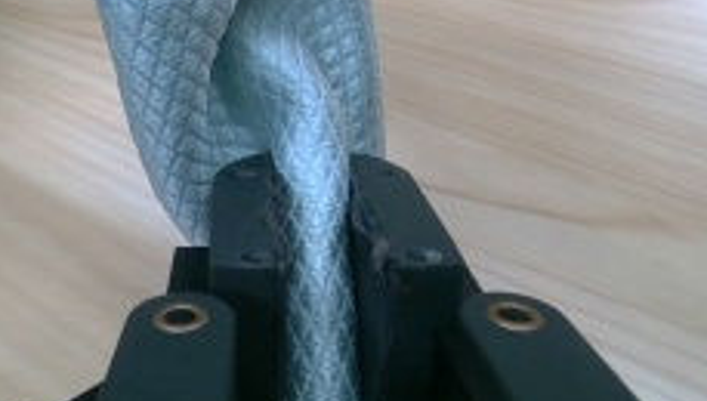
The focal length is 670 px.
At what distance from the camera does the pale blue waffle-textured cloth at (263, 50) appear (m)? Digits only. 0.095
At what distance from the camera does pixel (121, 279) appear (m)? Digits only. 0.151
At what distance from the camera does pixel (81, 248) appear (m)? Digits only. 0.155
